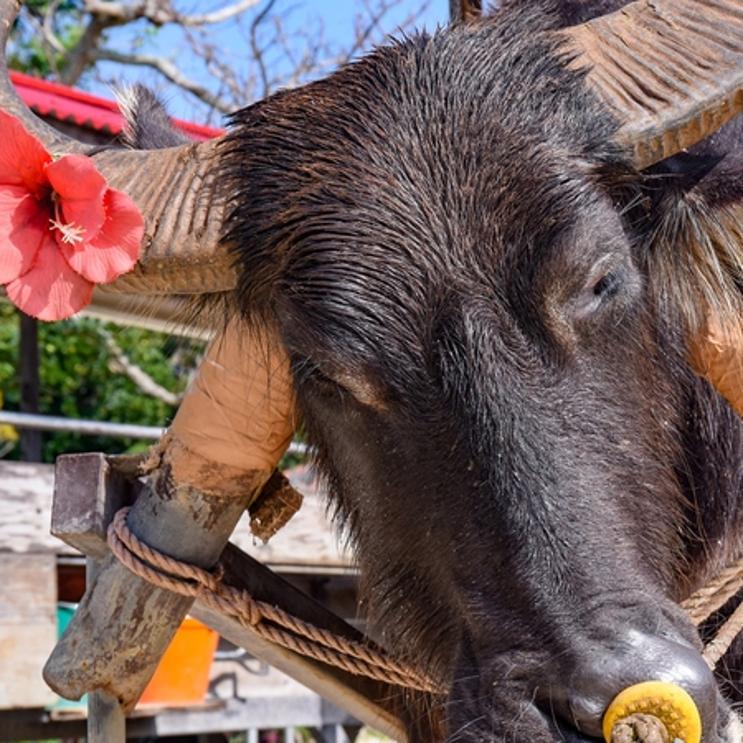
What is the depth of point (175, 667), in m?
4.570
